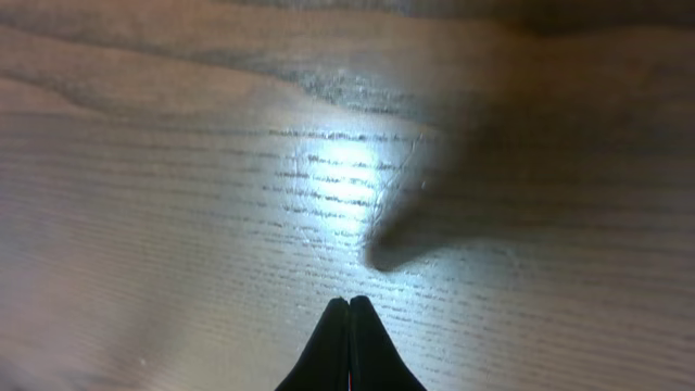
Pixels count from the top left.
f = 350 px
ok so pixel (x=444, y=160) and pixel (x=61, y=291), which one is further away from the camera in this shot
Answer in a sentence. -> Pixel (x=61, y=291), it's more distant.
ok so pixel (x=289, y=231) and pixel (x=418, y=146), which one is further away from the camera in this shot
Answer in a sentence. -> Pixel (x=289, y=231), it's more distant.
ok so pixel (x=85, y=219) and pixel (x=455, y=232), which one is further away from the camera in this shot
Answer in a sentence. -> Pixel (x=85, y=219), it's more distant.
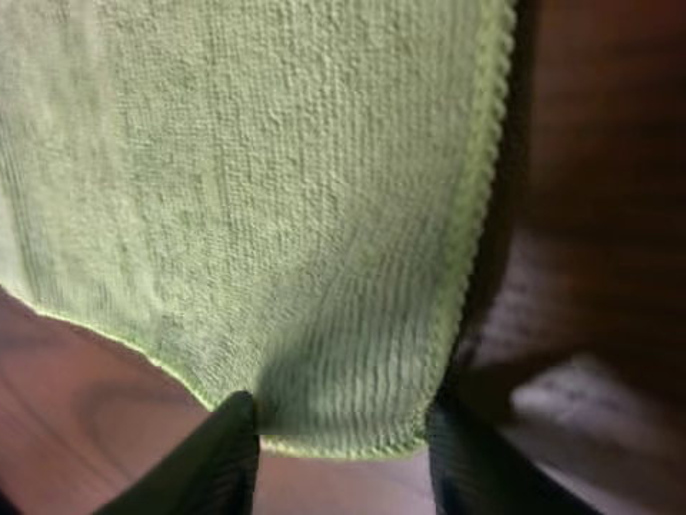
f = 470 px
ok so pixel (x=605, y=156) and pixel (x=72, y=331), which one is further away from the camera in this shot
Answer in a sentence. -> Pixel (x=72, y=331), it's more distant.
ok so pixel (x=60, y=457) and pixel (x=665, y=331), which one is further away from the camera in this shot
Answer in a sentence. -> Pixel (x=60, y=457), it's more distant.
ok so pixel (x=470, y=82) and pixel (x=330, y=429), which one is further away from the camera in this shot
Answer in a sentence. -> Pixel (x=330, y=429), it's more distant.
